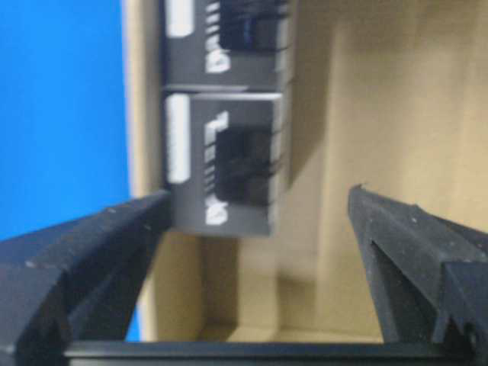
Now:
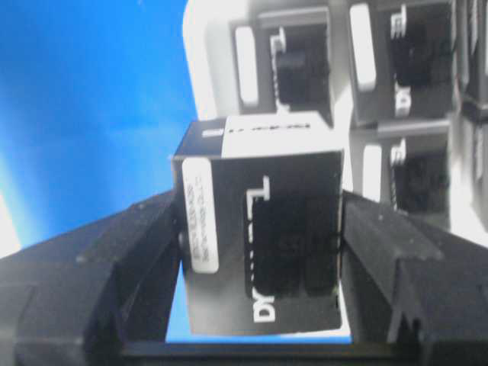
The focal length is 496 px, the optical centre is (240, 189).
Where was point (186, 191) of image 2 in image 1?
moved
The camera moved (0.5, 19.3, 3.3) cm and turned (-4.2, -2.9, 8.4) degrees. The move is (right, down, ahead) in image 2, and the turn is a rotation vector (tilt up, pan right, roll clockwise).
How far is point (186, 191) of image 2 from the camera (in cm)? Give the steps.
In image 1: it moved, so can't triangulate
Estimated depth ≈ 12.9 cm
